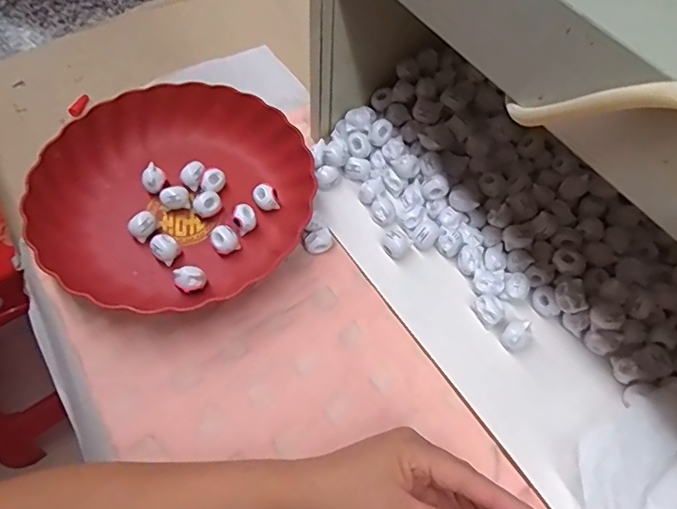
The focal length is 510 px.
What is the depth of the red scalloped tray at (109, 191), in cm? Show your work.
Opposite edges: (22, 198), (314, 198)
Actual span ≈ 27.3 cm
Span in the image = 314 - 22 = 292 px
Depth = focal length · actual span / span in the image = 510 · 27.3 / 292 = 47.7 cm
